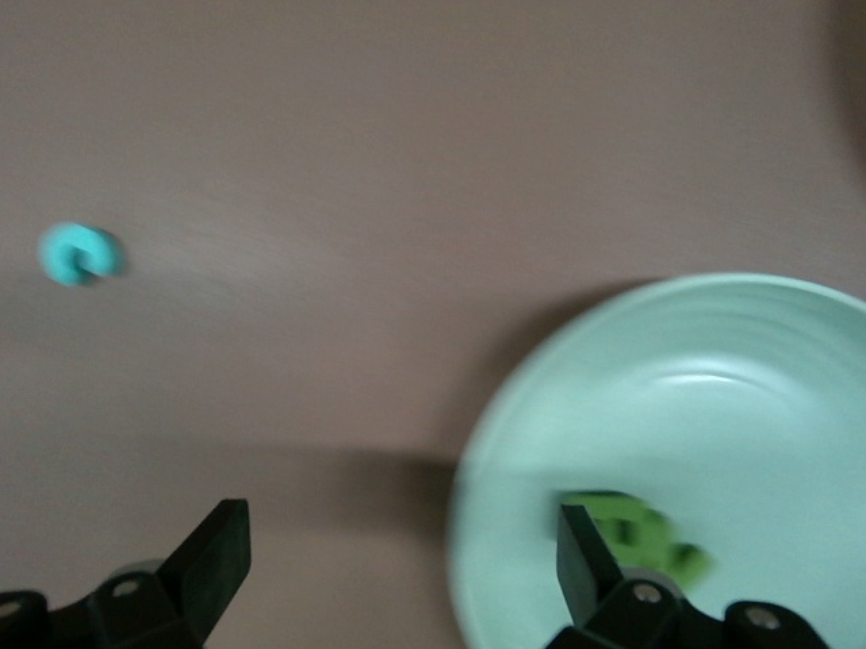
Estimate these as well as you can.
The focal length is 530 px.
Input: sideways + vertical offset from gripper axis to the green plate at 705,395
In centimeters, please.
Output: It's 11.6 centimeters to the right and 3.3 centimeters up in the gripper's frame.
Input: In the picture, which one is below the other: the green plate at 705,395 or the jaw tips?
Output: In the picture, the jaw tips are below the green plate at 705,395.
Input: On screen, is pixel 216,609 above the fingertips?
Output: No.
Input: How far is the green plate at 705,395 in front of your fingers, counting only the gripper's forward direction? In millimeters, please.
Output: Something like 45 millimeters.
